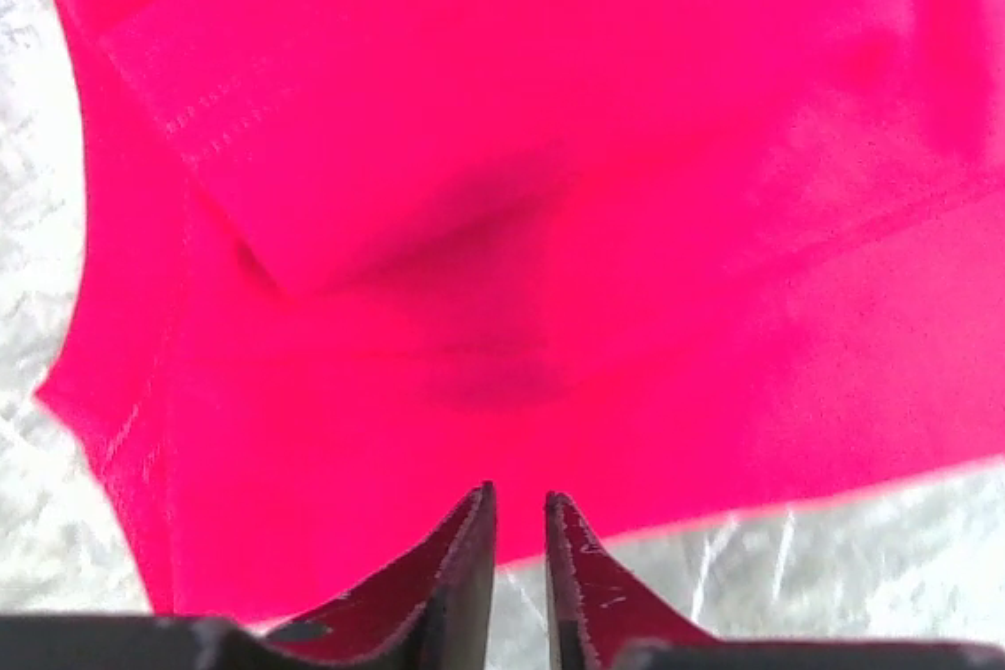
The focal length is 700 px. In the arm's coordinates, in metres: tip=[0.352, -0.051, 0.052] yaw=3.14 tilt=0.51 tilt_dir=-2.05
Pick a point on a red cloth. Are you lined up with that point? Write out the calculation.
Red cloth: at (669, 257)
Spot straight below the gripper: (490, 431)
Offset right in the image ≈ 0.047 m
Offset up in the image ≈ 0.044 m
Image right, in the arm's axes = (cos(yaw), sin(yaw)) = (cos(3.14), sin(3.14)) = (-1.000, 0.002)
Image up, in the arm's axes = (-sin(yaw), cos(yaw)) = (-0.002, -1.000)
Move = offset right * image right + offset up * image up = 0.047 * (-1.000, 0.002) + 0.044 * (-0.002, -1.000) = (-0.047, -0.044) m
Target = tip + move = (0.352, -0.051) + (-0.047, -0.044) = (0.305, -0.095) m
Length of the move = sqrt((-0.047)^2 + (-0.044)^2) = 0.064 m
Lined up (within 0.02 m)? 0.064 >= 0.02, so no
